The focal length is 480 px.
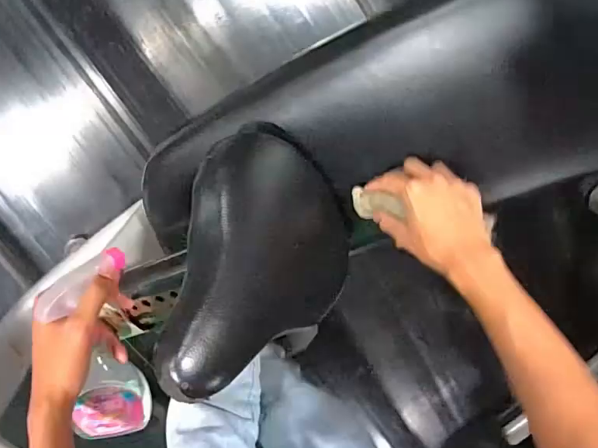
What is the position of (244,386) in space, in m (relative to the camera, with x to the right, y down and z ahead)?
(-0.079, 0.241, 0.676)

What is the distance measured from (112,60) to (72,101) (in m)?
0.103

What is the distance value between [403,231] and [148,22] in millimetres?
603

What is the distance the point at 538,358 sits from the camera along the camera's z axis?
1.060 ft

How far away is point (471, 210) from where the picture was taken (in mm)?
428

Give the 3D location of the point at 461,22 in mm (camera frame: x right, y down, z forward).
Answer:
(169, -208, 438)

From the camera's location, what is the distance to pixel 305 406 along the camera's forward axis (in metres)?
0.712

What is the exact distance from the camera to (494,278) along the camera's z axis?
0.384 metres

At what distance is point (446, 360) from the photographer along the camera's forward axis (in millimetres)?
1155

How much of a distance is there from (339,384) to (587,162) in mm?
805

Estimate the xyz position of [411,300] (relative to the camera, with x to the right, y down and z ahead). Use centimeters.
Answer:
(26.0, 17.2, 106.9)

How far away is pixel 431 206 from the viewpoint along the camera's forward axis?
0.427 metres

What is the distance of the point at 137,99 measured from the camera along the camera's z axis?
0.809m

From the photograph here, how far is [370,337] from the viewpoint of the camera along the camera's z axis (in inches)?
42.69

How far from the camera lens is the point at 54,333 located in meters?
0.323
